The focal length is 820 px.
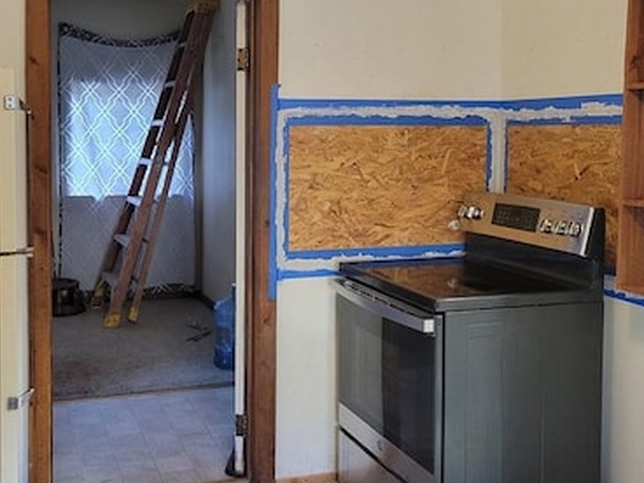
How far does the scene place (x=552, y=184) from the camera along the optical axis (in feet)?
10.3

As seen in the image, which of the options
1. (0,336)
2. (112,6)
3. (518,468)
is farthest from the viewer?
(112,6)

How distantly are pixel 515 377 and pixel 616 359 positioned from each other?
451 millimetres

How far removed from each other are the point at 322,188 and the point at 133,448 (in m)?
1.43

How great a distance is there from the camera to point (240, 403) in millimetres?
3319

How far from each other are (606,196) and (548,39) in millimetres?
670

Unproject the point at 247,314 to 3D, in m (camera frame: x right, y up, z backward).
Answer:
(-0.30, -0.29, -3.26)

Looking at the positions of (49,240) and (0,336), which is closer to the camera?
(0,336)

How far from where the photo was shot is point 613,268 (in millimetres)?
2846

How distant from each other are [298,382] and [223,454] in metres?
0.57

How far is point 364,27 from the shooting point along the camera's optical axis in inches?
126

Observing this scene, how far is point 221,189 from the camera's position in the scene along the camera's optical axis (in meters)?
5.97

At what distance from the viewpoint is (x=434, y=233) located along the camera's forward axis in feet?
11.2

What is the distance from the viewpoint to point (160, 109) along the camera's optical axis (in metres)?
5.90

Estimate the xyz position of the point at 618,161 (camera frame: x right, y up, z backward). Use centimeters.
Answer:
(99, 27, -277)

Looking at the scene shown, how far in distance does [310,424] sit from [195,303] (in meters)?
3.28

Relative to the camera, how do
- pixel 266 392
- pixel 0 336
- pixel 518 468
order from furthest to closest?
pixel 266 392, pixel 518 468, pixel 0 336

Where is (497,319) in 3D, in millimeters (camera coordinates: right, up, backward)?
(545, -239, -2605)

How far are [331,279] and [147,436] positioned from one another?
47.2 inches

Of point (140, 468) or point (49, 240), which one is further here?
point (140, 468)

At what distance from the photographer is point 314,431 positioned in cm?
332

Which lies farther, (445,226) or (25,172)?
(445,226)

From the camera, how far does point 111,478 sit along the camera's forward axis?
10.8 ft
